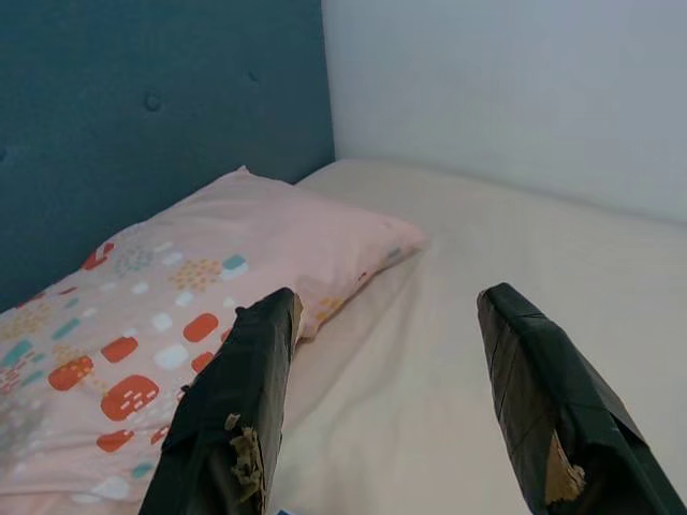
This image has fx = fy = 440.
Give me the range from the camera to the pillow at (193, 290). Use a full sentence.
Looking through the camera, the pillow at (193, 290) is about 48.8cm away.
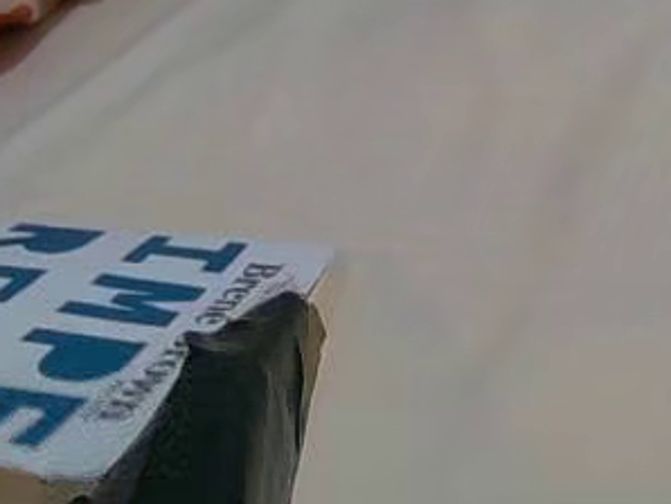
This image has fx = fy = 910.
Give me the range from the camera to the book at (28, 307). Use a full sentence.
Looking through the camera, the book at (28, 307) is about 29.9cm away.
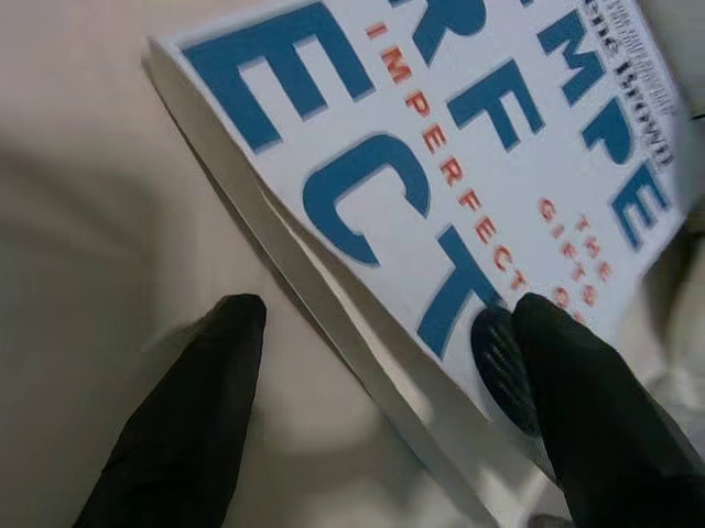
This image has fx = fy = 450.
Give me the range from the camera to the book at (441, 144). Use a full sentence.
Looking through the camera, the book at (441, 144) is about 11.8cm away.
